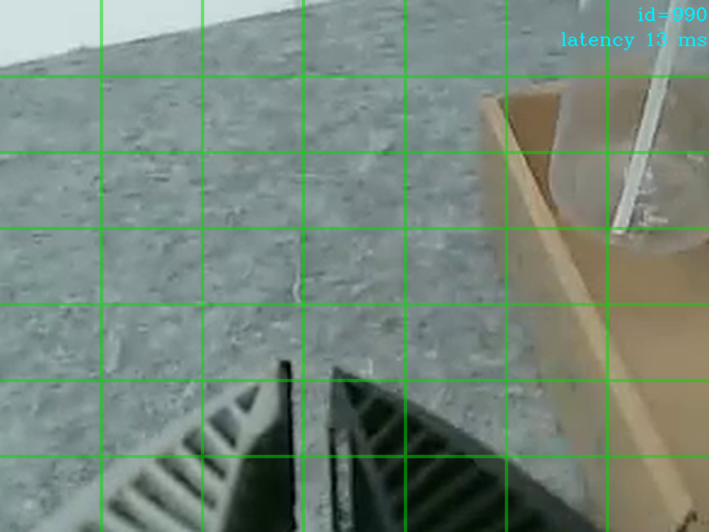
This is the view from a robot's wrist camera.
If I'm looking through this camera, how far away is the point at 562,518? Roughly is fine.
10 centimeters
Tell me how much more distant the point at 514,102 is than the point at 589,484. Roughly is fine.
5 centimeters
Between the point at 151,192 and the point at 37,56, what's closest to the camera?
The point at 151,192
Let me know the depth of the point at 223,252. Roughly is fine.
33 centimeters
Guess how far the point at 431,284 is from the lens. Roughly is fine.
32 centimeters
